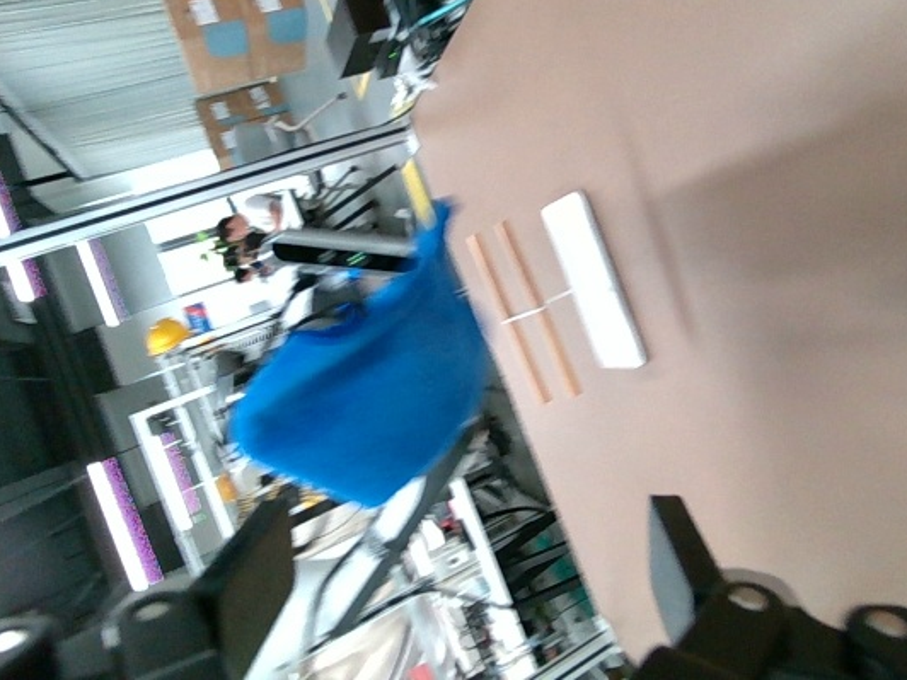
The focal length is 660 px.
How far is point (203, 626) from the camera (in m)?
0.108
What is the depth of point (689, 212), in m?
0.662
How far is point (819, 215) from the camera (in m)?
0.520
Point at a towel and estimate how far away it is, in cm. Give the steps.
Pixel: (367, 374)
Edges: (336, 319), (449, 447)
Apparent size = √((449 − 336)² + (447 − 319)²) = 171 px
True size ≈ 9.7 cm
Distance = focal length × true size / apparent size = 660 × 9.7 / 171 = 37.4 cm
